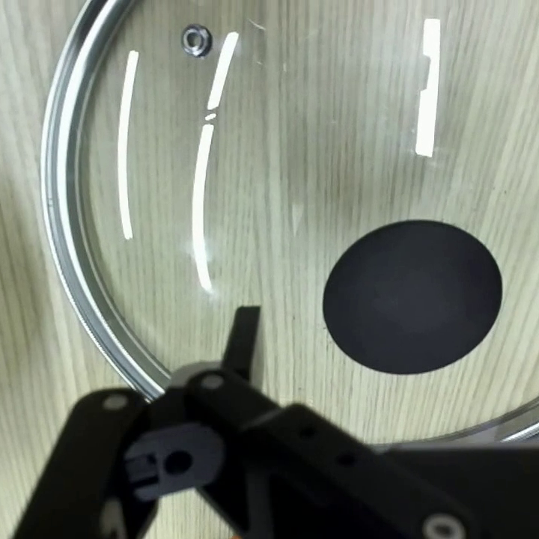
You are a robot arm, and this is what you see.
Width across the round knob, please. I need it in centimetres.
Somewhere near 5.8 cm.
